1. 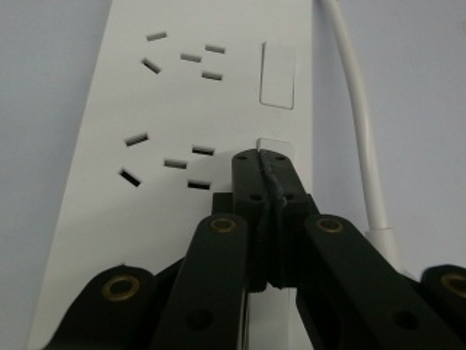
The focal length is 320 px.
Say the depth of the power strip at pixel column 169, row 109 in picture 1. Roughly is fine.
12 centimeters.
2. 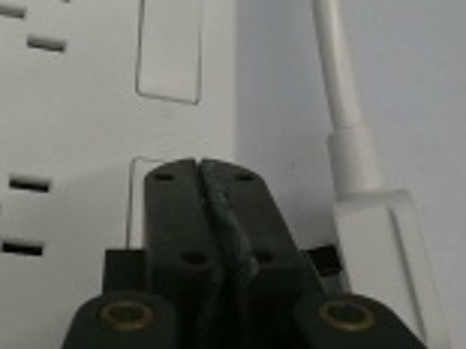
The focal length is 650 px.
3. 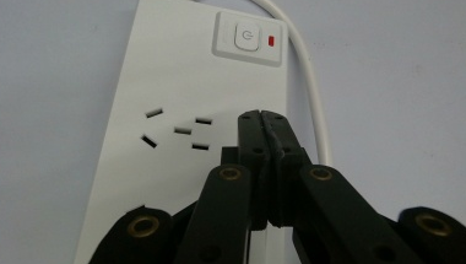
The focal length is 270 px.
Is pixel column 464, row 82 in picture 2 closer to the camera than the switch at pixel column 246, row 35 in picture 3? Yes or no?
No.
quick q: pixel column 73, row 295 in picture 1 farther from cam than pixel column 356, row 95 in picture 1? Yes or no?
No.
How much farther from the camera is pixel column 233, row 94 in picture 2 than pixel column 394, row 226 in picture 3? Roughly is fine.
8 centimeters.
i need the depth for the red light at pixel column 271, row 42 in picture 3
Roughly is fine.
15 centimeters.
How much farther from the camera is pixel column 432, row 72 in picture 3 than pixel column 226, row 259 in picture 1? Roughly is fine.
14 centimeters.
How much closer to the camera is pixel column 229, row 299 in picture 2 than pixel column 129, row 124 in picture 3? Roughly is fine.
4 centimeters.
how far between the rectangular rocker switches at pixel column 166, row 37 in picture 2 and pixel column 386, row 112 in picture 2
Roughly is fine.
8 centimeters.
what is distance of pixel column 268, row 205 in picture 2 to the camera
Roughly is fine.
9 centimeters.
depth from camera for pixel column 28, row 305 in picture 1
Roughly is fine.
11 centimeters.
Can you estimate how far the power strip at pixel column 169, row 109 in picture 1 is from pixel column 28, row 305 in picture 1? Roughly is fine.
9 centimeters.
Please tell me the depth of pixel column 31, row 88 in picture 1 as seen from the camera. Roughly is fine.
13 centimeters.
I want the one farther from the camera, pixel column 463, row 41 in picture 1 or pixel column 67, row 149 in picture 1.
Pixel column 463, row 41 in picture 1.
